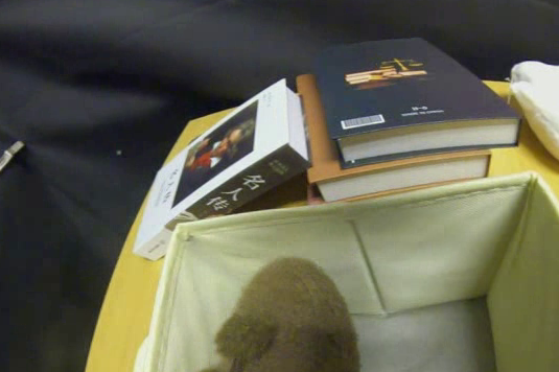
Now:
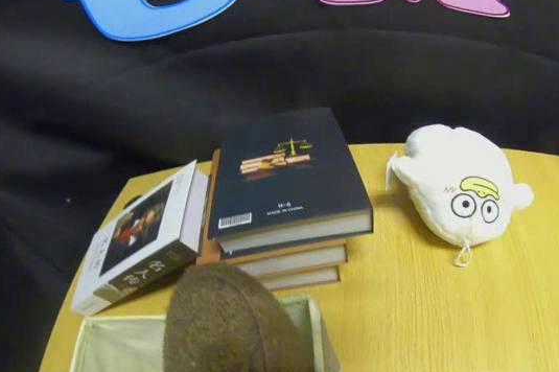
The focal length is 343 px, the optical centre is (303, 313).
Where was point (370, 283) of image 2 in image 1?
hidden
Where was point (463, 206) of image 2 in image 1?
out of view
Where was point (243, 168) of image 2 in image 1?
[351, 80]
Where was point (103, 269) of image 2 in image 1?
[178, 198]
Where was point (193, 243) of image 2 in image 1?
[303, 153]
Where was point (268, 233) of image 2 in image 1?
[402, 137]
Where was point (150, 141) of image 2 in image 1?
[212, 80]
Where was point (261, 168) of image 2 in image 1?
[373, 80]
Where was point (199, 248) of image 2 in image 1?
[309, 159]
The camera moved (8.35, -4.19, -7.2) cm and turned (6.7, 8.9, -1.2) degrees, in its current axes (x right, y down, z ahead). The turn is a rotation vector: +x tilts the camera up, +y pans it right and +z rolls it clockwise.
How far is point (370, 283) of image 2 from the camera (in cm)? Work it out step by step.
Match in image 1: hidden, so can't triangulate
Estimated depth ≈ 41.2 cm
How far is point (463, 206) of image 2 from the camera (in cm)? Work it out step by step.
Match in image 1: out of view, so can't triangulate
Estimated depth ≈ 34.7 cm
